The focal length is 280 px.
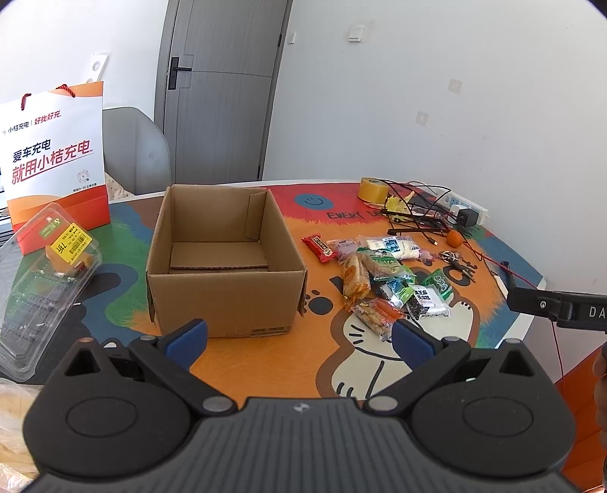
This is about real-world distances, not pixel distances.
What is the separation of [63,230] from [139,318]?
0.539ft

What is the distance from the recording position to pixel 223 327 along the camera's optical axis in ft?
0.934

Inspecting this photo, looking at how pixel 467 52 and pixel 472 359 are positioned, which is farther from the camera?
pixel 467 52

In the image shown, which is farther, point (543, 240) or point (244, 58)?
point (244, 58)

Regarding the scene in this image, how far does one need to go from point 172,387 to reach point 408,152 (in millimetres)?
1168

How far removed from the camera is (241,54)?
157.2 centimetres

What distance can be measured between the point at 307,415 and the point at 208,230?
0.404 m

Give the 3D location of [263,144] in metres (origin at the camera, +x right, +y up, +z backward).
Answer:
(-0.288, 0.867, -2.094)

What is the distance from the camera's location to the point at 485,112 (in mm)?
705

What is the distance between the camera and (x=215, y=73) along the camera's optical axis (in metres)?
1.576

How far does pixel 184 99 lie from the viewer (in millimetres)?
1581

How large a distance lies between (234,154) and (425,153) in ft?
4.904

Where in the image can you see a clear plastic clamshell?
[42, 281]

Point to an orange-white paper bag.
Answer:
[57,159]

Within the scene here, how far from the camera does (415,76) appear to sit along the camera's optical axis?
89.9 centimetres

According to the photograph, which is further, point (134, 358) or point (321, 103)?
point (321, 103)

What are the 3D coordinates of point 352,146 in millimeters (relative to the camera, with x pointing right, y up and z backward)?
(256, 533, -1314)

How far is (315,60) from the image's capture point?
54.95 inches

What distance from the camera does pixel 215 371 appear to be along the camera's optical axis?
26.6 centimetres
